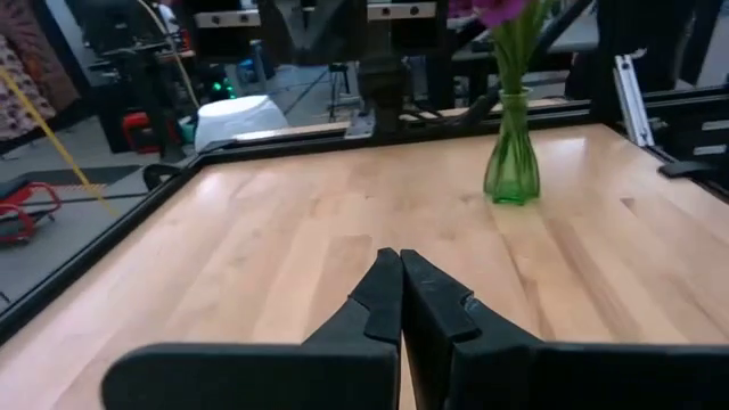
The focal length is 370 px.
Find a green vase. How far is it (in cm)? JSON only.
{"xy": [513, 170], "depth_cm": 42.9}
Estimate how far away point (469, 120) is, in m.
0.641
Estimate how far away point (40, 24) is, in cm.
480.0
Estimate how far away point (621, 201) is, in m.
0.413
